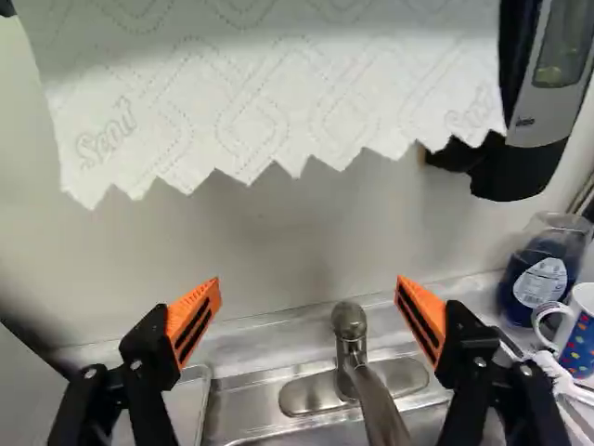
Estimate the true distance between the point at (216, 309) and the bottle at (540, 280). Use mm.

I get 487 millimetres.

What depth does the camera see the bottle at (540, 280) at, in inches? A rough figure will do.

Maybe 14 inches.

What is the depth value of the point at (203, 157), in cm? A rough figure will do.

Approximately 9 centimetres.

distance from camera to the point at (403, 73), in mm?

The camera is 95 millimetres from the point at (403, 73).

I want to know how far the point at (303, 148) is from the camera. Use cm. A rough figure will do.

About 10 centimetres from the camera.

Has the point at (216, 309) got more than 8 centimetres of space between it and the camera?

yes

